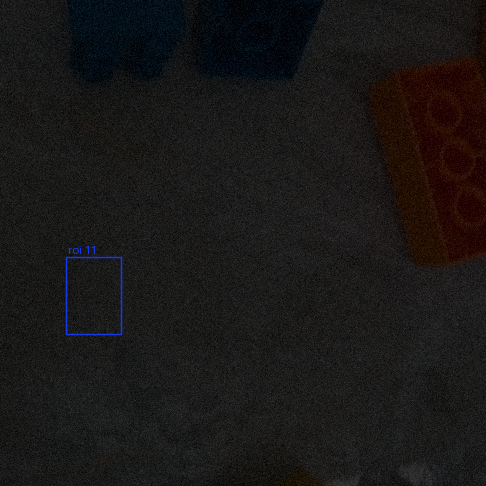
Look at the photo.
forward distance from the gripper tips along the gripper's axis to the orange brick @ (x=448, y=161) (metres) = 0.113
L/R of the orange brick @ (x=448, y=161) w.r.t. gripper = right
